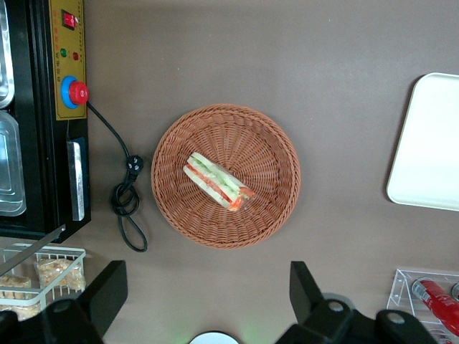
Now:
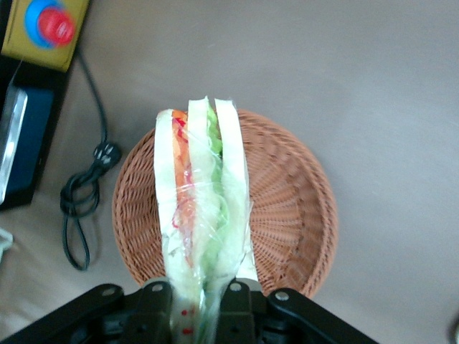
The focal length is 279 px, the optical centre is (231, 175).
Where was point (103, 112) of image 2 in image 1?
[120, 138]
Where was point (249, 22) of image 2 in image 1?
[198, 46]
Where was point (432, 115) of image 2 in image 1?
[327, 67]
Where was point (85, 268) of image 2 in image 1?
[145, 248]
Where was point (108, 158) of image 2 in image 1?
[137, 167]
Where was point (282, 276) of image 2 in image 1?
[276, 198]
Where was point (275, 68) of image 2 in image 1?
[224, 70]
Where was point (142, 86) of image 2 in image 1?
[141, 111]
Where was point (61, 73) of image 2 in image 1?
[83, 121]
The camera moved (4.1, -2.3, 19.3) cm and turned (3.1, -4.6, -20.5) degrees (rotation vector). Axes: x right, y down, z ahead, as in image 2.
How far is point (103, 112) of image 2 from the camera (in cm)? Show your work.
Same point in image 1: (120, 138)
Lens distortion: small
With the camera's turn undone = (120, 138) rotated by (-3.1, 4.6, 20.5) degrees = (162, 122)
Disparity in x = 162 - 103 = 59 px
Pixels from centre = 162 - 231 = -69 px
Depth = (focal length * move right - pixels from centre * move ahead) / disparity = (279 * 4.1 - (-69) * 19.3) / 59 = (1143.9 - (-1331.7)) / 59 = 2475.6 / 59 = 42.0 cm
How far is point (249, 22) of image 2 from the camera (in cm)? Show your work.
Same point in image 1: (198, 46)
Lens distortion: small
With the camera's turn undone = (198, 46) rotated by (-3.1, 4.6, 20.5) degrees = (264, 64)
Disparity in y = 64 - 22 = 42 px
Pixels from centre = 64 - 175 = -111 px
Depth = (focal length * move down - pixels from centre * move ahead) / disparity = (279 * (-2.3) - (-111) * 19.3) / 42 = (-641.7 - (-2142.3)) / 42 = 1500.6 / 42 = 35.7 cm
